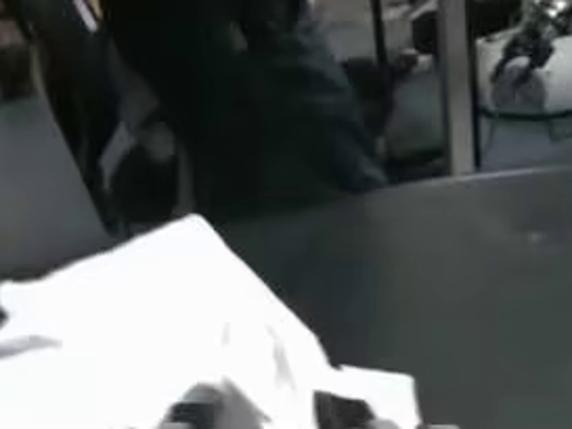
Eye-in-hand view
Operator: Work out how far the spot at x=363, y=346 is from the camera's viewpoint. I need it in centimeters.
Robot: 37.4 cm or so.
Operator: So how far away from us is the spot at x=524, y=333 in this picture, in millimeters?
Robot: 367 mm from the camera.
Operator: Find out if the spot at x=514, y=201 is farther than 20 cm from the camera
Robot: yes
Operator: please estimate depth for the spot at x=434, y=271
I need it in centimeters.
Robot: Around 43.0 cm.
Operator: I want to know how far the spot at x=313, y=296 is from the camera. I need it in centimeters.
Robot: 42.4 cm, roughly.
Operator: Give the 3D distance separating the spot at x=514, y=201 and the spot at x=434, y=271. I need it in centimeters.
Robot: Estimated: 10.0 cm.
